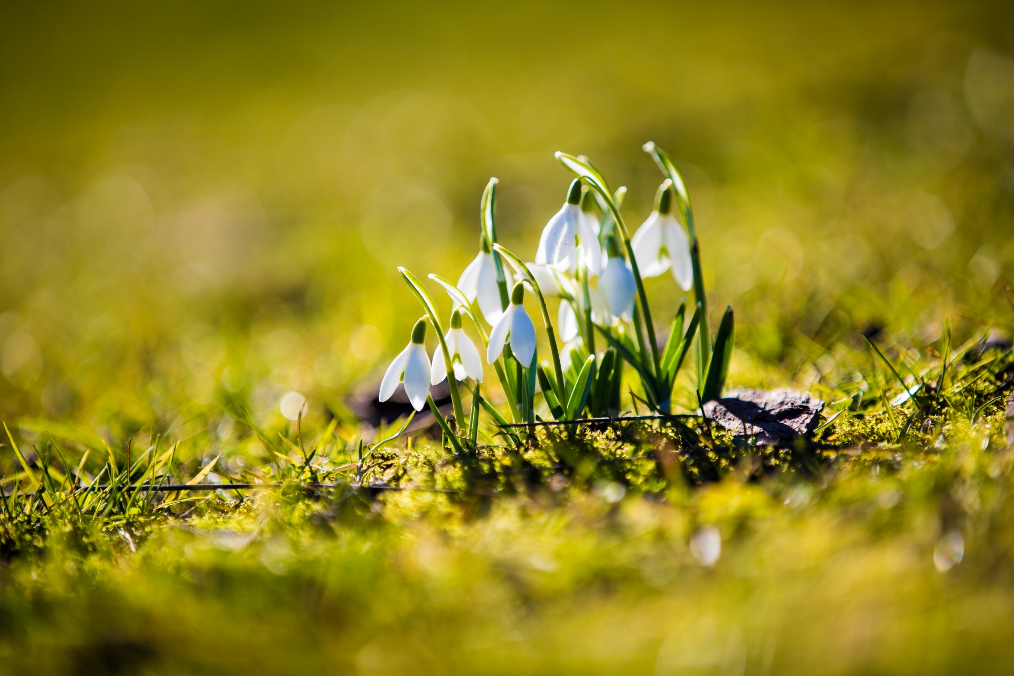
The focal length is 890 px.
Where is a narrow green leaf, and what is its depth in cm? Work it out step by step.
Location: (720, 358)
Edge pixels: (710, 400), (731, 307)
Size in the image = sqrt((731 - 710)^2 + (400 - 307)^2) = 95 px
Physical size: about 2.5 cm
Distance from the camera = focal length * physical size / size in the image = 890 * 2.5 / 95 = 23.4 cm
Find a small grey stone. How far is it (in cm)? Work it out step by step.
Location: (766, 413)
Edge pixels: (704, 412), (818, 413)
Size in the image = sqrt((818 - 704)^2 + (413 - 412)^2) = 114 px
Physical size: about 2.8 cm
Distance from the camera = focal length * physical size / size in the image = 890 * 2.8 / 114 = 21.9 cm
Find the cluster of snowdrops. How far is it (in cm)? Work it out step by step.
Location: (583, 313)
Edge pixels: (379, 395), (698, 255)
Size in the image = sqrt((698 - 379)^2 + (395 - 255)^2) = 348 px
Physical size: about 8.7 cm
Distance from the camera = focal length * physical size / size in the image = 890 * 8.7 / 348 = 22.2 cm
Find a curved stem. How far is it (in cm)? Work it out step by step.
Location: (637, 280)
Edge pixels: (590, 180), (659, 377)
Size in the image = sqrt((659 - 590)^2 + (377 - 180)^2) = 209 px
Physical size: about 5.2 cm
Distance from the camera = focal length * physical size / size in the image = 890 * 5.2 / 209 = 22.1 cm
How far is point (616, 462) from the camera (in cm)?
20.7
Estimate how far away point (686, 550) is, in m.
0.178
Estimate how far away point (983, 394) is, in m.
0.217
